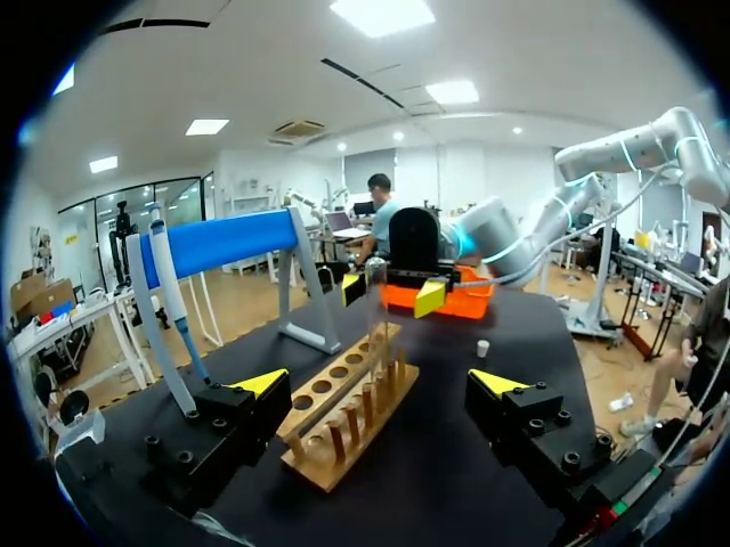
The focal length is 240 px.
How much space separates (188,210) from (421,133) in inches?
209.55

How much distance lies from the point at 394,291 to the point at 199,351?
78.33 inches

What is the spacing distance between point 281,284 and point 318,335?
13.0cm

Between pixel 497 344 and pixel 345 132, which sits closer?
pixel 497 344

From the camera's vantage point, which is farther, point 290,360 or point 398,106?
point 398,106

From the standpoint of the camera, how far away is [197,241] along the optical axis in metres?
0.255

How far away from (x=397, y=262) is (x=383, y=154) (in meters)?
5.977

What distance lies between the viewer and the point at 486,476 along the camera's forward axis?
18.3 centimetres

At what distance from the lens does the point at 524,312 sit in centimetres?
55.8

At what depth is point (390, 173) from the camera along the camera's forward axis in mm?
5470

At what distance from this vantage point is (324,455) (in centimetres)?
21.7

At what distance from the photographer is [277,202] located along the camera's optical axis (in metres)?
4.644

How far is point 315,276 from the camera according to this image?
0.419 m

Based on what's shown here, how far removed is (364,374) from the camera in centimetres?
37.2

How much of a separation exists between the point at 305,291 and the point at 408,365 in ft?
9.386

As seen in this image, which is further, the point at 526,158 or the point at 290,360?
the point at 526,158

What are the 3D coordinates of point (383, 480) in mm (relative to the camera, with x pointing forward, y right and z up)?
(197, 7, -208)

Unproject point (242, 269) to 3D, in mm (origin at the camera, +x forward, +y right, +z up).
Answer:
(4117, -2572, 306)

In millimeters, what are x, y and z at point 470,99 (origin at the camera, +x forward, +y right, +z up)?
(2385, 1262, 2522)

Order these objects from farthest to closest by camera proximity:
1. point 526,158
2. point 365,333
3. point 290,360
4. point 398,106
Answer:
point 526,158, point 398,106, point 365,333, point 290,360

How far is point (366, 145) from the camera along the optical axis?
16.089ft

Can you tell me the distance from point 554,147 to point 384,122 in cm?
359.1

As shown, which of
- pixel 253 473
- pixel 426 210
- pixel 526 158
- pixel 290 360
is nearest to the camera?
pixel 253 473
